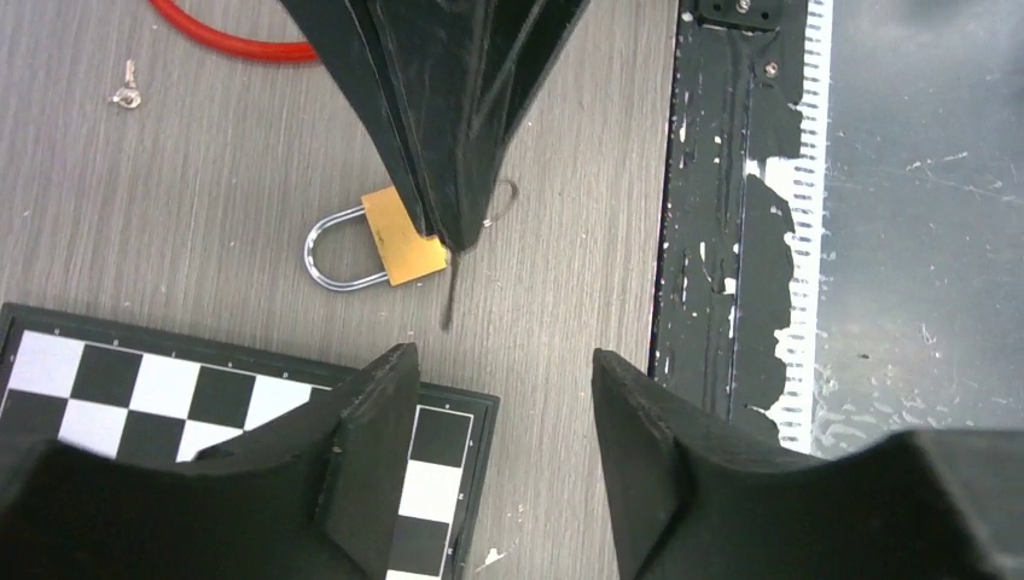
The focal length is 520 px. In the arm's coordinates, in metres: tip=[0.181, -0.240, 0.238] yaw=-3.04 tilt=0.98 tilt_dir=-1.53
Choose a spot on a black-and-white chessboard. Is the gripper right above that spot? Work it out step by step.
Black-and-white chessboard: pixel (144, 395)
Spot straight below the gripper: (479, 351)
Error right in the image ≈ -0.212 m
Error up in the image ≈ -0.028 m
Image right, in the arm's axes = (cos(yaw), sin(yaw)) = (cos(-3.04), sin(-3.04)) = (-0.995, -0.101)
Image up, in the arm's axes = (-sin(yaw), cos(yaw)) = (0.101, -0.995)
Move = error right × image right + error up × image up = -0.212 × (-0.995, -0.101) + (-0.028) × (0.101, -0.995) = (0.208, 0.049) m
Goal = tip + move = (0.181, -0.240) + (0.208, 0.049) = (0.389, -0.191) m
Distance to move = √(0.208² + 0.049²) = 0.214 m
Lined up (within 0.02 m)? 0.214 ≥ 0.02, so no
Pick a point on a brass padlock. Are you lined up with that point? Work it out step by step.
Brass padlock: pixel (414, 254)
Spot straight below the gripper: (479, 351)
Error right in the image ≈ -0.045 m
Error up in the image ≈ 0.066 m
Image right, in the arm's axes = (cos(yaw), sin(yaw)) = (cos(-3.04), sin(-3.04)) = (-0.995, -0.101)
Image up, in the arm's axes = (-sin(yaw), cos(yaw)) = (0.101, -0.995)
Move = error right × image right + error up × image up = -0.045 × (-0.995, -0.101) + 0.066 × (0.101, -0.995) = (0.051, -0.061) m
Goal = tip + move = (0.181, -0.240) + (0.051, -0.061) = (0.232, -0.301) m
Distance to move = √(0.051² + (-0.061)²) = 0.080 m
Lined up (within 0.02 m)? 0.080 ≥ 0.02, so no
